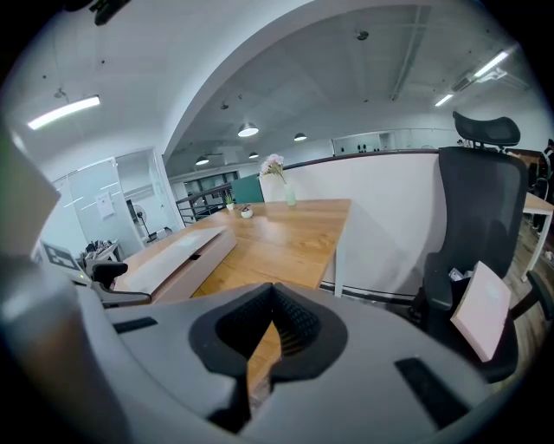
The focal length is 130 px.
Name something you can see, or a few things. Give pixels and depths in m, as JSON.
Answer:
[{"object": "folder", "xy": [178, 251], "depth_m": 0.320}]

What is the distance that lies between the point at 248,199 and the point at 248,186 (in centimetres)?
12.9

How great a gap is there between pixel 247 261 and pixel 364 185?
2.071 feet

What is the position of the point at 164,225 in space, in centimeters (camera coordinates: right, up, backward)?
(-450.7, -28.0, -433.5)

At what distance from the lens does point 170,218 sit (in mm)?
2914

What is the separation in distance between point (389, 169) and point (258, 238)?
652 mm

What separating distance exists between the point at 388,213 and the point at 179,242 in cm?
93.4

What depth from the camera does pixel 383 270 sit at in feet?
2.171

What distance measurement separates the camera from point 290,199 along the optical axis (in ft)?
2.368

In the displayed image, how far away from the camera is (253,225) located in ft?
1.939

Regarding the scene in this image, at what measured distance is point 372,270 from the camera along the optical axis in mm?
707

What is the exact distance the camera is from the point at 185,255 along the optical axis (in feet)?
0.938

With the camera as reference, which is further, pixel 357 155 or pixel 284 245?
pixel 357 155

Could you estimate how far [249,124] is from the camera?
2677mm

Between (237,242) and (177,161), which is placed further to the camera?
(177,161)

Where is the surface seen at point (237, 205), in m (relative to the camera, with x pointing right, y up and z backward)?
(-0.341, 0.123, -1.135)

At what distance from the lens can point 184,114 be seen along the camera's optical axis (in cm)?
132.3

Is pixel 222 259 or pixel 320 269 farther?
pixel 222 259
